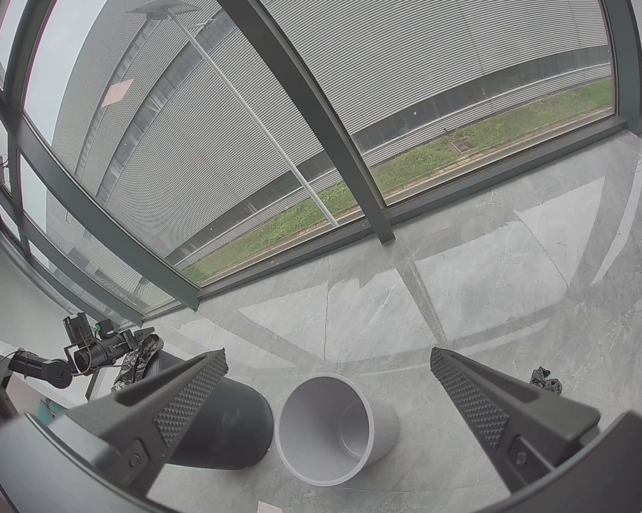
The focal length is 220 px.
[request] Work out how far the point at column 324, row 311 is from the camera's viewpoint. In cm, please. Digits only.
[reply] 86.6
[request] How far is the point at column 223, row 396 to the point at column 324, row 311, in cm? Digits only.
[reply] 47.5
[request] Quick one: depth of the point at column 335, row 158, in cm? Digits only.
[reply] 65.7
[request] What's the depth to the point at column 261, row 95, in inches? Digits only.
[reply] 24.7
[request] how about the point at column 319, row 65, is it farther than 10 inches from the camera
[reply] Yes.
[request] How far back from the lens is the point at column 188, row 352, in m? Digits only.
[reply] 1.224
